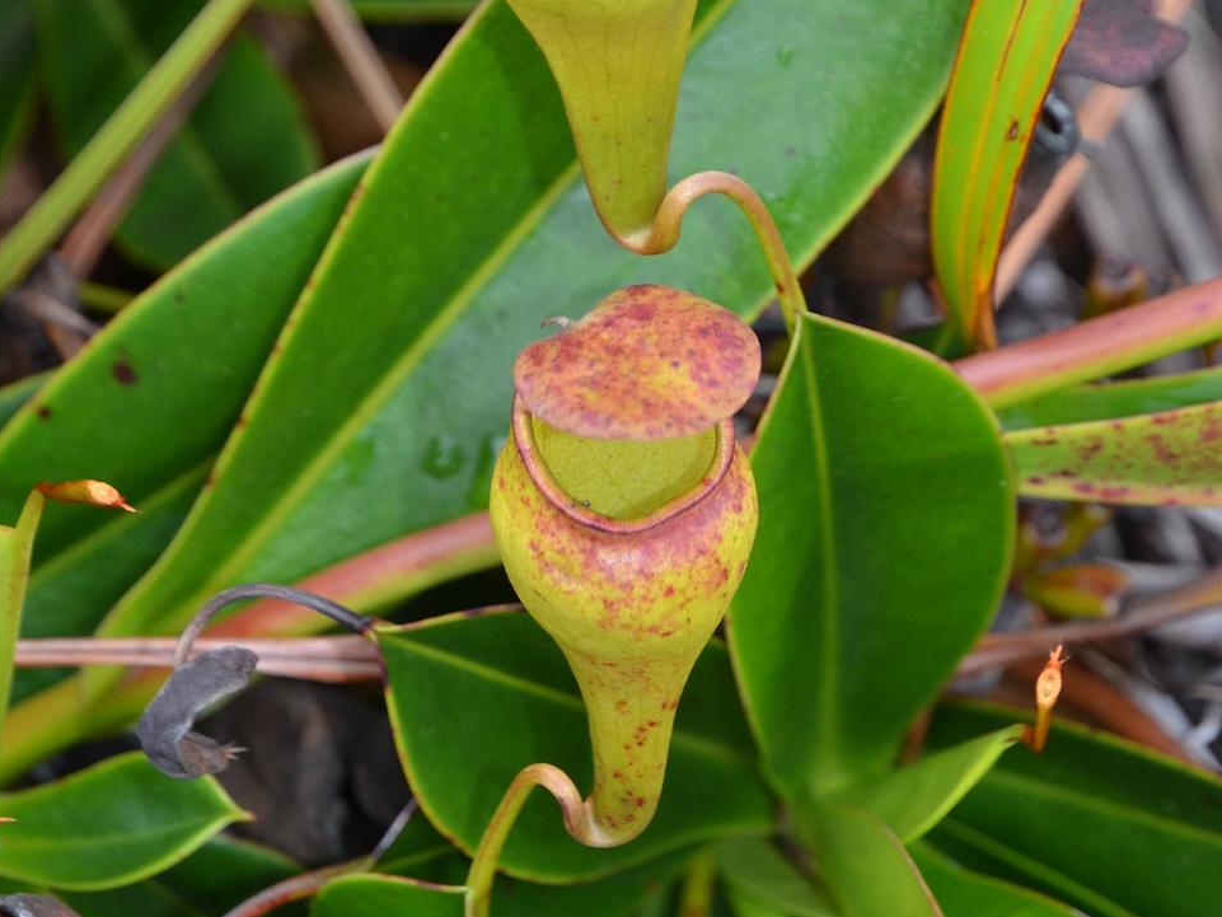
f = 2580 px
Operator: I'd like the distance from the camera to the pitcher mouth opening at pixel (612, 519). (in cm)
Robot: 33.4 cm
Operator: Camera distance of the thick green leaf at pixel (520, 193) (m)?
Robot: 0.431 m
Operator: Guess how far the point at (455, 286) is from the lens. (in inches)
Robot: 17.1 in
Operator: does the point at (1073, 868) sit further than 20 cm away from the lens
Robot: Yes
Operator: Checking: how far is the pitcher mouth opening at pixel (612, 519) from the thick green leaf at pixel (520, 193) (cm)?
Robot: 10.6 cm
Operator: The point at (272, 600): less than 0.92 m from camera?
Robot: Yes
